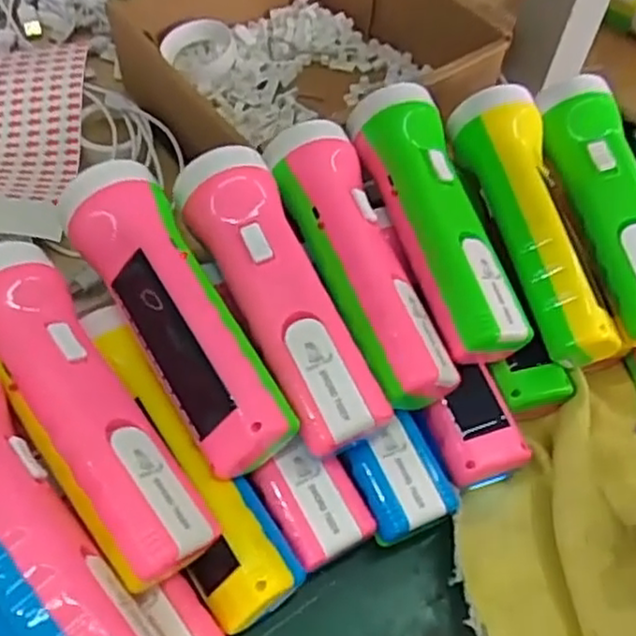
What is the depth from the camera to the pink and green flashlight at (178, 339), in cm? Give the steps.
Edges: (85, 169), (269, 459)
Physical span across the line of sight ≈ 16.3 cm
Span in the image = √((269 - 85)² + (459 - 169)²) = 343 px
Focal length ≈ 690 px
Depth = focal length · physical span / span in the image = 690 · 16.3 / 343 = 32.8 cm
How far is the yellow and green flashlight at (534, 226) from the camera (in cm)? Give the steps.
Edges: (483, 90), (582, 367)
Physical span across the line of sight ≈ 16.1 cm
Span in the image = √((582 - 483)² + (367 - 90)²) = 294 px
Depth = focal length · physical span / span in the image = 690 · 16.1 / 294 = 37.8 cm
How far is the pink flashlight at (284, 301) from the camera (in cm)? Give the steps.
Edges: (205, 153), (353, 442)
Physical span across the line of sight ≈ 16.0 cm
Span in the image = √((353 - 205)² + (442 - 153)²) = 325 px
Depth = focal length · physical span / span in the image = 690 · 16.0 / 325 = 34.0 cm
